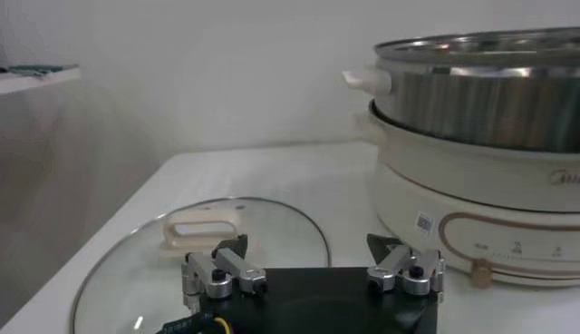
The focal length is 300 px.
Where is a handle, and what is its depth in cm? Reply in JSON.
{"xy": [372, 82], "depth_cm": 31.1}
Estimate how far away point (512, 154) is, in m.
0.232
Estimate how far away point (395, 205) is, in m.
0.349
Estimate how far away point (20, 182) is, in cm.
73.1
